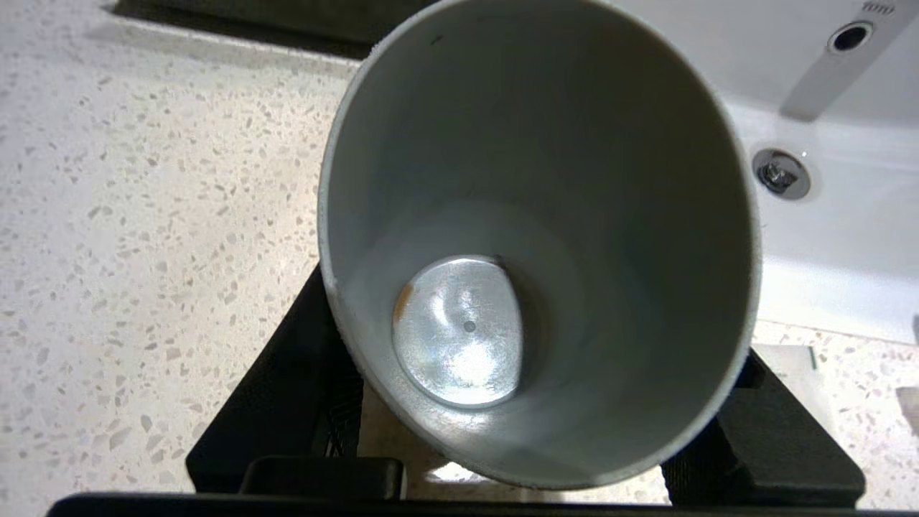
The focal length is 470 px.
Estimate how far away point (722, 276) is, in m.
0.09
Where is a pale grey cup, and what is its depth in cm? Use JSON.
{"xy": [534, 155], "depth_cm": 12.6}
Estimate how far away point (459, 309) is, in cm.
16.3
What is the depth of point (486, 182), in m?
0.14
